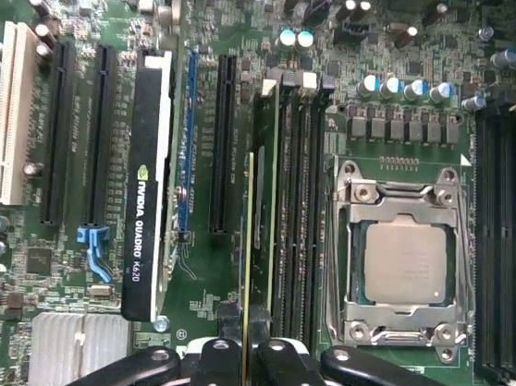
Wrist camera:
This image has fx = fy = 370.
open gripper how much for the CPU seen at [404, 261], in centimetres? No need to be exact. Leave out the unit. 4
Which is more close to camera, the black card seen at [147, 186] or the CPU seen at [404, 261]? black card
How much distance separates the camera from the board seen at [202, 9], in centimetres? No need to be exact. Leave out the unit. 19
